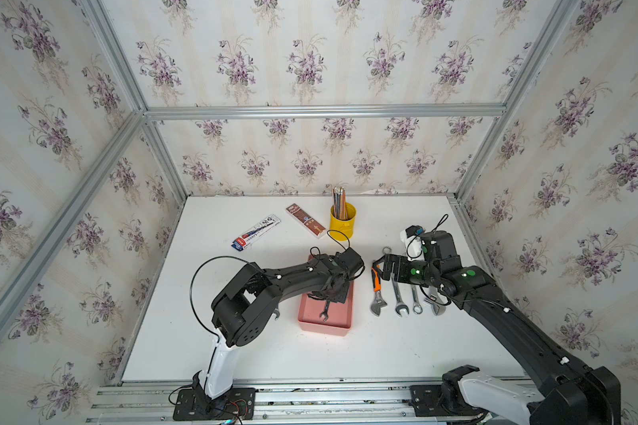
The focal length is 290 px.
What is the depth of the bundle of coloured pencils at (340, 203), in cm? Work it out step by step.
Opposite edges: (340, 187), (341, 219)
True span: about 11.6 cm
Apparent span = sqrt((341 - 340)^2 + (219 - 187)^2) = 32 px
Distance from the camera = focal length * true span / apparent span = 290 * 11.6 / 32 = 105.1 cm
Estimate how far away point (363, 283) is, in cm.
97.2
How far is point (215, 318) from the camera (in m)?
0.54
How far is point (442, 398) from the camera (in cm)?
73.0
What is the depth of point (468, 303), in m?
0.54
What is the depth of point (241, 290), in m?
0.53
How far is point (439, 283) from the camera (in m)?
0.59
